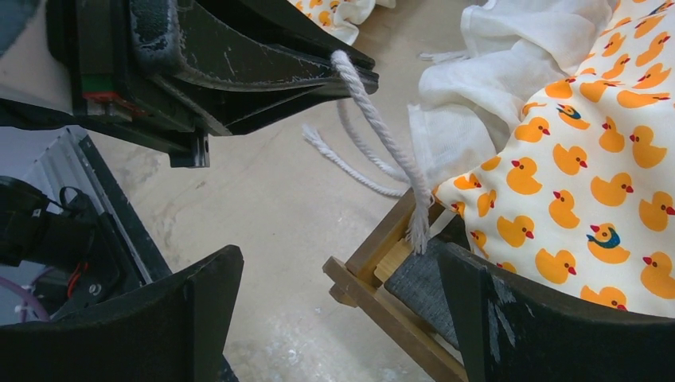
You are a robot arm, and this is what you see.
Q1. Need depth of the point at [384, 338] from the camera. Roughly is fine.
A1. It's roughly 28 cm from the lens.

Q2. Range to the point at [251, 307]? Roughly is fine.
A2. 34 cm or so.

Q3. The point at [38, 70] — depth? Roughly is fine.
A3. 7 cm.

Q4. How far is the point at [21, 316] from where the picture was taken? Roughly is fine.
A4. It's about 45 cm away.

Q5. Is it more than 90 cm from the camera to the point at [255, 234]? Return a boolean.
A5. False

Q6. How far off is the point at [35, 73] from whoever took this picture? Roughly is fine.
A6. Roughly 7 cm from the viewpoint.

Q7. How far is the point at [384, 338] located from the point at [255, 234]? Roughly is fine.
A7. I get 17 cm.

